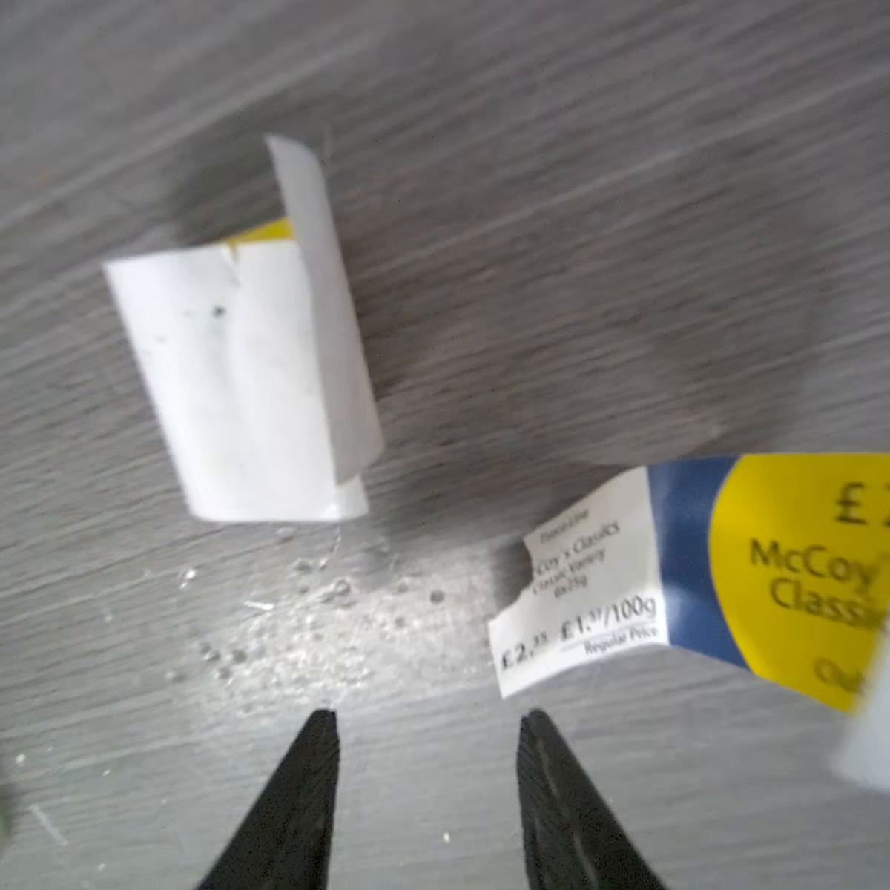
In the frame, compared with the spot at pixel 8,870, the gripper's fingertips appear higher.
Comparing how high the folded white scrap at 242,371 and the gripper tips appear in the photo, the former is higher.
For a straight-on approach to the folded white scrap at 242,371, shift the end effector 3.0 cm to the left and 6.4 cm up.
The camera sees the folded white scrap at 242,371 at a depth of 7.5 cm.
